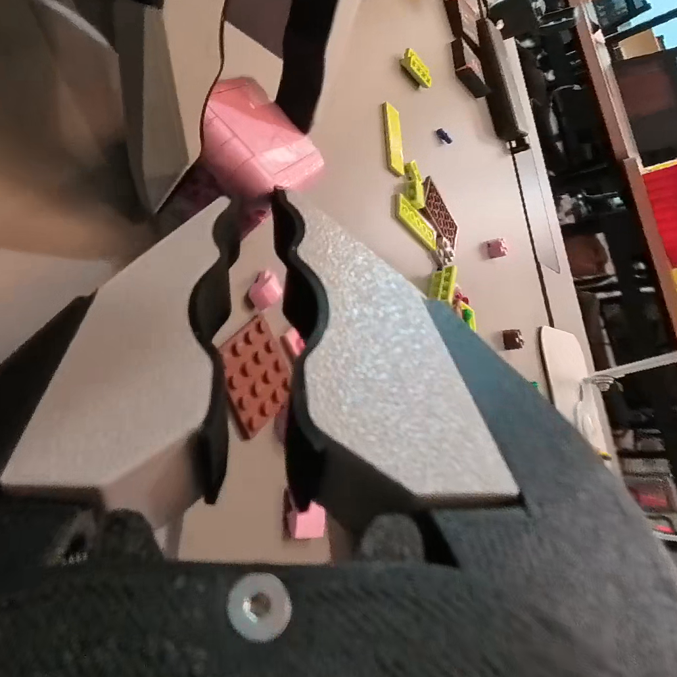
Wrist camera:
Depth of the cube at column 258, row 142 from the viewer?
~0.157 meters.

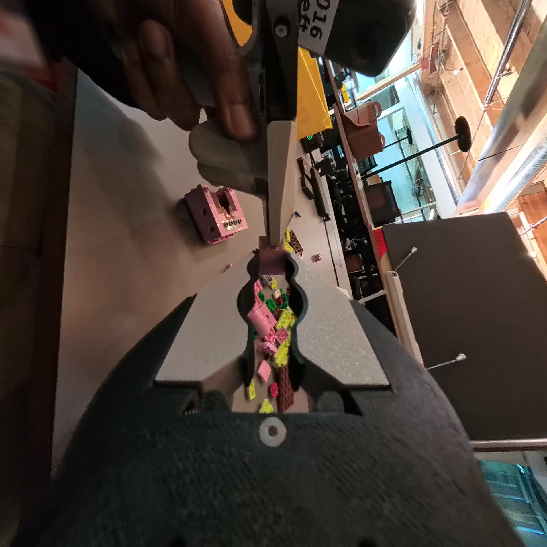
Depth of the pink brick at column 271, row 263 from the viewer?
~0.138 meters.

